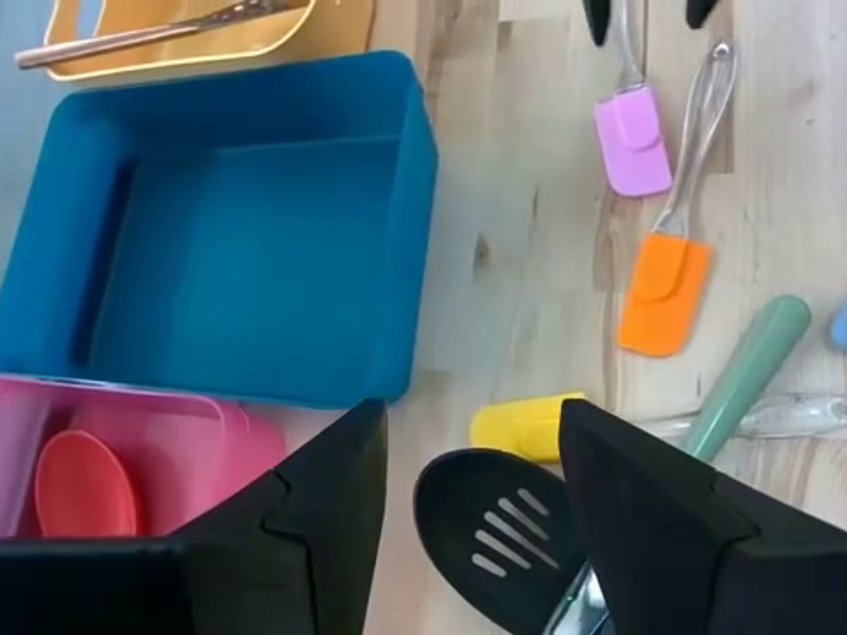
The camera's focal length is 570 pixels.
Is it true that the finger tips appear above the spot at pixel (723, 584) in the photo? Yes.
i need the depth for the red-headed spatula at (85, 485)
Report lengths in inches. 13.6 in.
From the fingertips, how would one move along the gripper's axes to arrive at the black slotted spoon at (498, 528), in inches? Right 1.0 in, then down 4.9 in, then forward 4.7 in.
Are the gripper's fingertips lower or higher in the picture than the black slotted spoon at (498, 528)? Higher.
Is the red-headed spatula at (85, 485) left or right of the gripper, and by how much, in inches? Left 8.5 in.
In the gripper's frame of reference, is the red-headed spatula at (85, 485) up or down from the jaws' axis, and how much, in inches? Down 6.1 in.
